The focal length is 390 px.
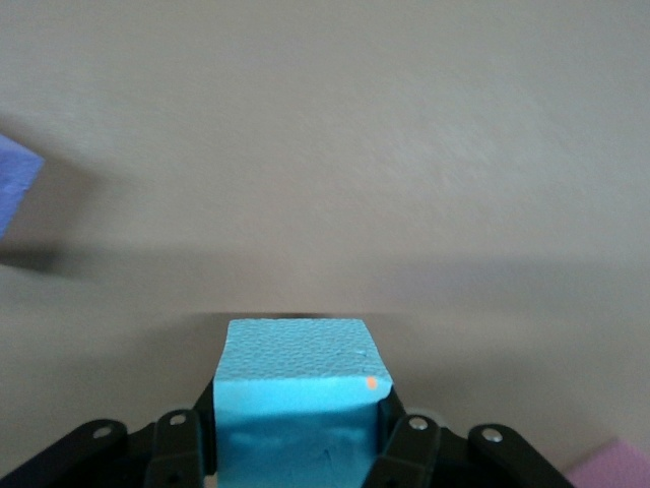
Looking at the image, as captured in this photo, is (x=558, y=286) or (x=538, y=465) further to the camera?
(x=558, y=286)

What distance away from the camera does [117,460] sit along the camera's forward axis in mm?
103

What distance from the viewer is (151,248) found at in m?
0.203

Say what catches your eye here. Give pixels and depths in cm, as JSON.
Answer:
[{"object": "light blue block", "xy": [297, 391], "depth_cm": 12.4}, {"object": "pink block", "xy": [614, 467], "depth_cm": 24.2}, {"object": "purple block", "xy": [15, 183], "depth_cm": 18.2}]

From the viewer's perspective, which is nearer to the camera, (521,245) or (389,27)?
(389,27)

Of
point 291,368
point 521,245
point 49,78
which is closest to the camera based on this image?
point 291,368

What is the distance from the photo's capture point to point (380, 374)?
5.13 inches

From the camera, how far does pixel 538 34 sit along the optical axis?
0.711 ft

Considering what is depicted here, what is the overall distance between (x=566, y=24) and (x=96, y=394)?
1.070 feet

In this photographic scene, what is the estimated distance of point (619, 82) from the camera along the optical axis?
225mm

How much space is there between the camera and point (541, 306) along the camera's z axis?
0.769 feet

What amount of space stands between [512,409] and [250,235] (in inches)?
7.45

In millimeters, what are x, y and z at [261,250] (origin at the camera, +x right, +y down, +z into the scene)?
(-35, 1, 209)

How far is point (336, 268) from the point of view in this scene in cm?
21.6

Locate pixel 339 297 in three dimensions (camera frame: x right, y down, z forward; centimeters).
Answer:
(0.6, 2.7, 21.8)

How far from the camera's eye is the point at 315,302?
217 mm

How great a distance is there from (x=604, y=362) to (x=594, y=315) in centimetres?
3.2

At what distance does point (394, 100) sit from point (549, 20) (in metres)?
0.100
